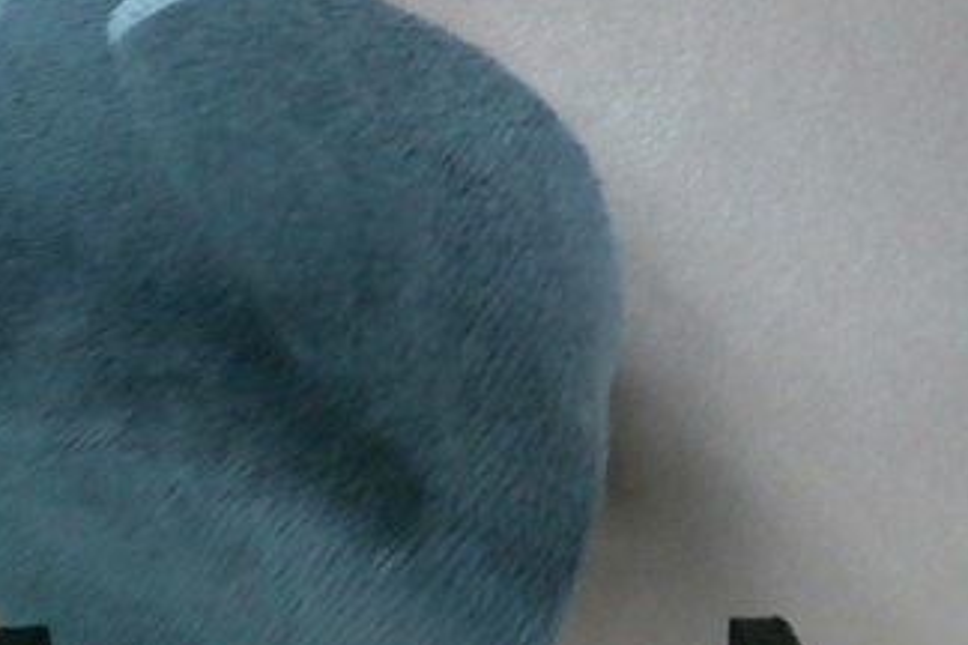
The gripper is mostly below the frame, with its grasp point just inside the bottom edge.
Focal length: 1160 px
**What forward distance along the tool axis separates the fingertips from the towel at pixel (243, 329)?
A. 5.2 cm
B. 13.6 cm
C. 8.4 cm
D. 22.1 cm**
A. 5.2 cm

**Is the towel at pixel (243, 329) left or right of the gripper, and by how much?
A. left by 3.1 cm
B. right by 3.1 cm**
A. left by 3.1 cm

